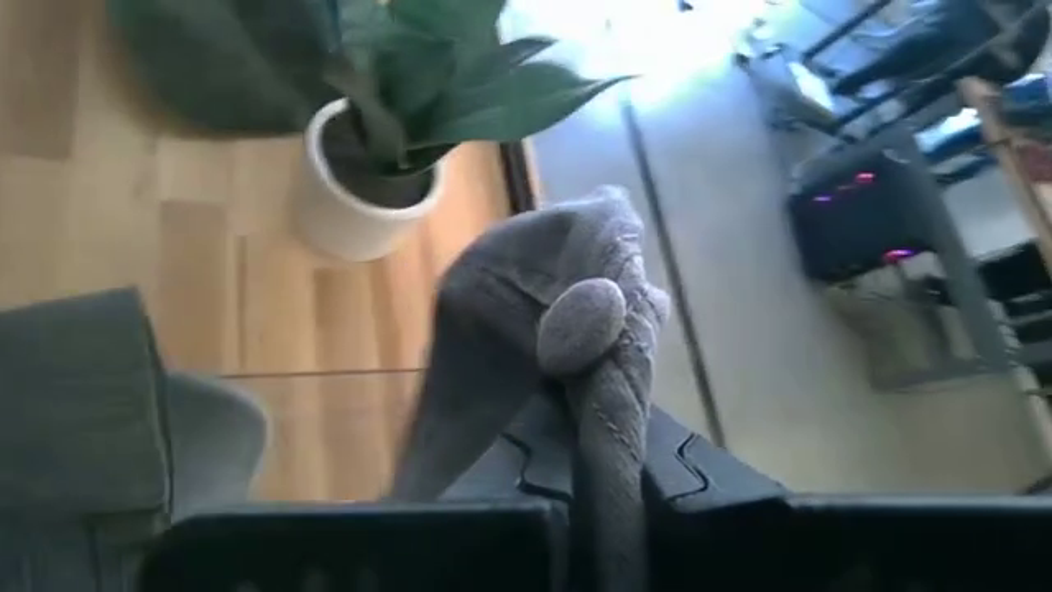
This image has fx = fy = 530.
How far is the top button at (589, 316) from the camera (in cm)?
9.2
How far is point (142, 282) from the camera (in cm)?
32.3
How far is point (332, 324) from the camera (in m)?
0.380
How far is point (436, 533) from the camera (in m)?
0.034
